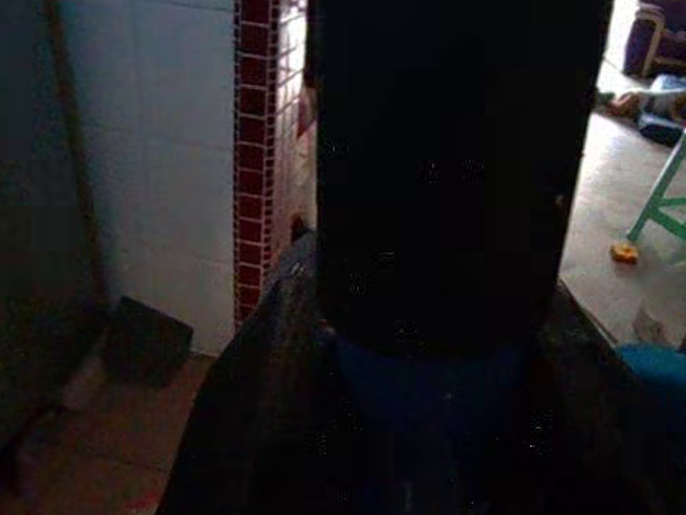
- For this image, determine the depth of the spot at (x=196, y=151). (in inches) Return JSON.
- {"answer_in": 40}
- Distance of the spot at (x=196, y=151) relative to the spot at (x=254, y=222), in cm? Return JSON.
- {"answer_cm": 16}
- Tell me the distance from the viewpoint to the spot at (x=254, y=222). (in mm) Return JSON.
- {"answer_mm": 1055}
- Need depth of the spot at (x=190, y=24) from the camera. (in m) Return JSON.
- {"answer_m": 0.90}
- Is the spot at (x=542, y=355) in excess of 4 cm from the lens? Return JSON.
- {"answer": true}
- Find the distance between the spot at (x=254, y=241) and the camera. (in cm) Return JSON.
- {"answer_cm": 108}
